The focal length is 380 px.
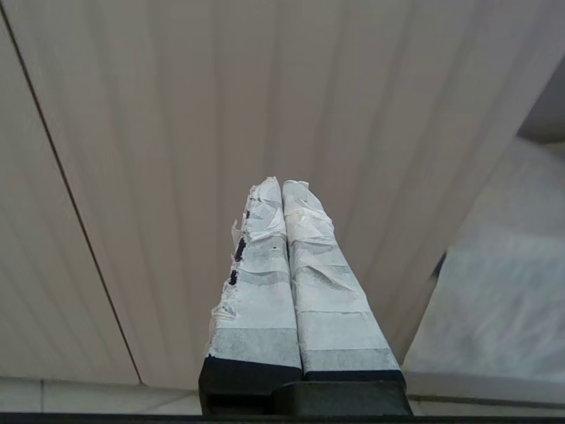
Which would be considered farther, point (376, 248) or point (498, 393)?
point (498, 393)

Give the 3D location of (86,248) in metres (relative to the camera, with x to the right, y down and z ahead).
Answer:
(-0.234, 0.044, 0.437)

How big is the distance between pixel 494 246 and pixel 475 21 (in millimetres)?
307

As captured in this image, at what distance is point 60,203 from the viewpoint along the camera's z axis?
1.274 ft

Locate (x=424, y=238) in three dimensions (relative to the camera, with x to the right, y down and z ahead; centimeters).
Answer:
(15.5, 3.0, 43.6)

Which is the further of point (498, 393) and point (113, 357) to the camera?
point (498, 393)

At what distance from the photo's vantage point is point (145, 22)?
27.4cm

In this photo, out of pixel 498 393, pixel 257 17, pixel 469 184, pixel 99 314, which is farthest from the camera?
pixel 498 393

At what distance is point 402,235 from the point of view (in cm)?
43.2

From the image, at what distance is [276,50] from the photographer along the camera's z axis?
29.2 cm

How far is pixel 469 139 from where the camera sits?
1.151 ft

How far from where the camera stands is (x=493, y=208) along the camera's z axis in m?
0.536

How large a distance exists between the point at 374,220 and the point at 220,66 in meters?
0.224

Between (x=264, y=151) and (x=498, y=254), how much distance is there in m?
0.340

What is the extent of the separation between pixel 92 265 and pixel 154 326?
0.487 feet

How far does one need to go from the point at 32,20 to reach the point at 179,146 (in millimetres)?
144

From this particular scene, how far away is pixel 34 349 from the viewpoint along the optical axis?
1.969 feet

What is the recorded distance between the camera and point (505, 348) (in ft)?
2.063

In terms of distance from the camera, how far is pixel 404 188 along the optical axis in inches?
15.21

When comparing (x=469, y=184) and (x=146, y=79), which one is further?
(x=469, y=184)

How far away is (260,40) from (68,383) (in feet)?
2.555

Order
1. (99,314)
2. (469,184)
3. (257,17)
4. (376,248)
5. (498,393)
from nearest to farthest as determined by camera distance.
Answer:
(257,17), (469,184), (376,248), (99,314), (498,393)

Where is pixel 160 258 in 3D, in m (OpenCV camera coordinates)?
(-0.146, 0.055, 0.449)
